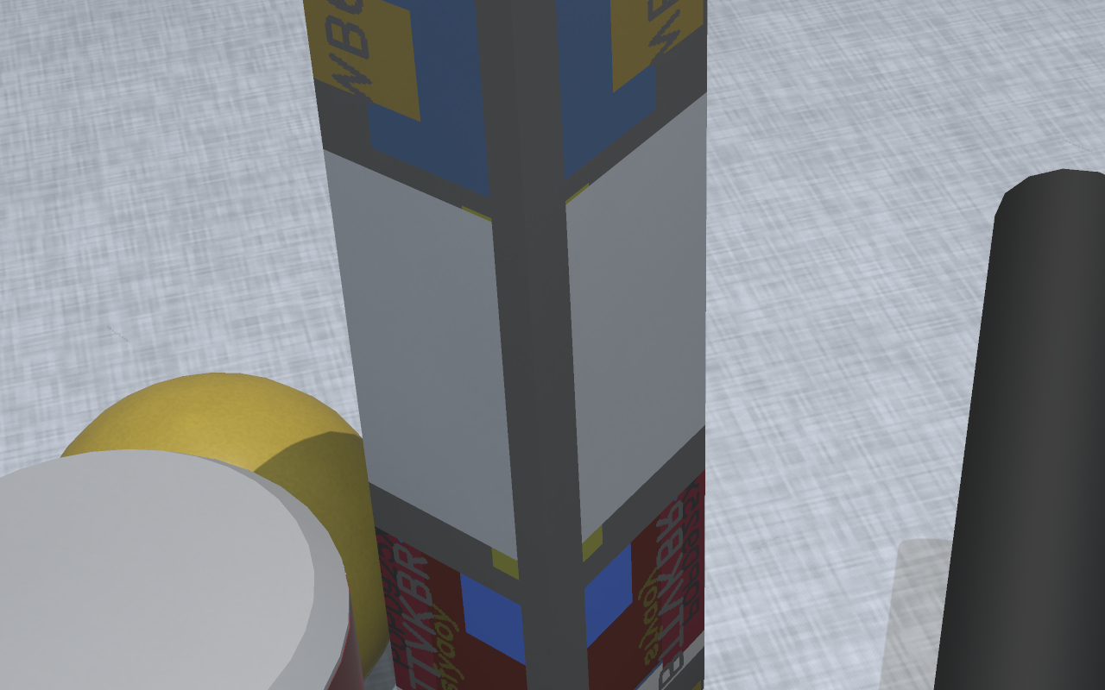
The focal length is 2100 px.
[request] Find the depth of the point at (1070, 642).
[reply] Approximately 24.3 cm
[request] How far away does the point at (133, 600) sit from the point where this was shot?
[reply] Approximately 26.7 cm
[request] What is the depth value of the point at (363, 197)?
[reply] Approximately 31.4 cm
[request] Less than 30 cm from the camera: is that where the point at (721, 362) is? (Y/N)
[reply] N
